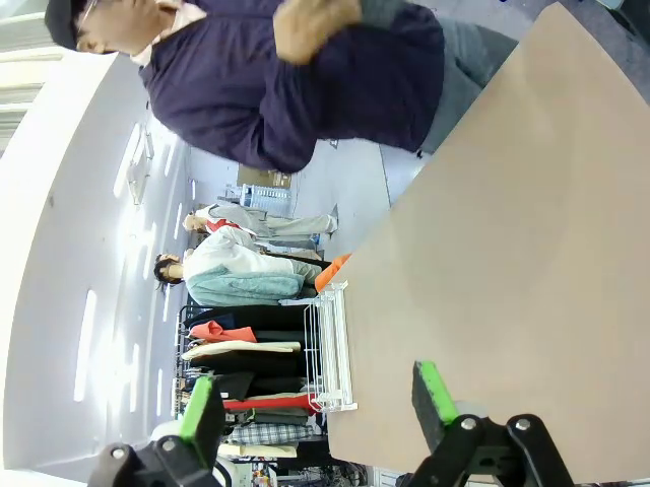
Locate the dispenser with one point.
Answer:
(331, 346)

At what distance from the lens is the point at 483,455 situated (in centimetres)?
8.9

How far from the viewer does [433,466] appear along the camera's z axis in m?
0.084

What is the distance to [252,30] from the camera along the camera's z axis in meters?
0.604

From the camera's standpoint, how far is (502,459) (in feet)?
0.287

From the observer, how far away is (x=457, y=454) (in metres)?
0.086

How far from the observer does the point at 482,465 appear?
0.092 metres
